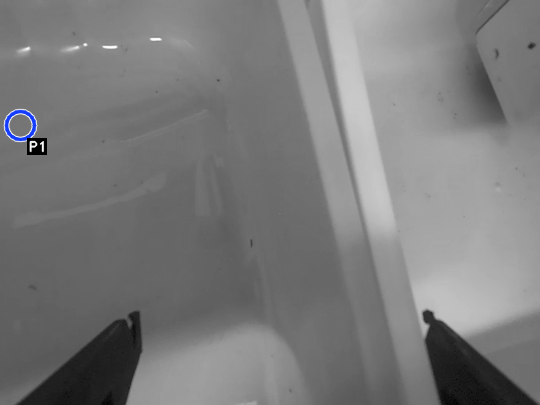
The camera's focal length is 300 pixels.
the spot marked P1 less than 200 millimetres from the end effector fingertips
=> yes
